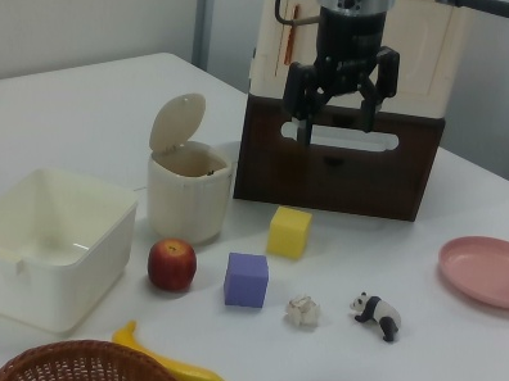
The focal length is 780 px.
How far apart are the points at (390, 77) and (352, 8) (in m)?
0.137
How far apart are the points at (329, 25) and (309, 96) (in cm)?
9.6
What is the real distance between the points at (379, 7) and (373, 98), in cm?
13.8
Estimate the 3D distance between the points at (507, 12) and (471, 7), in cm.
3.1
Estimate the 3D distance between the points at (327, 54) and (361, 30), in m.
0.049
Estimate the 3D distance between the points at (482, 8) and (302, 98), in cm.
29.1
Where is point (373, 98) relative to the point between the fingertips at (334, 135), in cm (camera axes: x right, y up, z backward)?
4.3, 4.3, 2.4
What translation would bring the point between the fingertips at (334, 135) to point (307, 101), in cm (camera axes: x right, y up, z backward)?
-4.0, 3.5, 3.8
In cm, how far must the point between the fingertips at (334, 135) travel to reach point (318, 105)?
6.8
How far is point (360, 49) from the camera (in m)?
0.886
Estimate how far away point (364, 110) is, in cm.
99.4
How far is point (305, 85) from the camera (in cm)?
91.2
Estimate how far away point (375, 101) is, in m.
0.972
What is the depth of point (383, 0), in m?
0.854
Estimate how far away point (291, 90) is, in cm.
92.6
